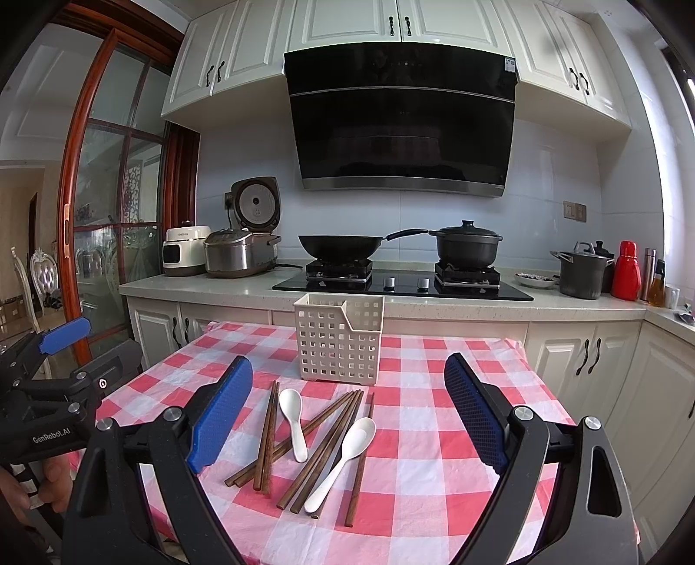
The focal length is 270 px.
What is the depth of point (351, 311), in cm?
50.1
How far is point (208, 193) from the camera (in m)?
1.324
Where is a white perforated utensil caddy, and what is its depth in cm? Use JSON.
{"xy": [339, 328], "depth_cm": 43.3}
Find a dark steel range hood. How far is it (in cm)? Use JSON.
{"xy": [404, 116], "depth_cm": 86.5}
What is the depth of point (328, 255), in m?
0.909
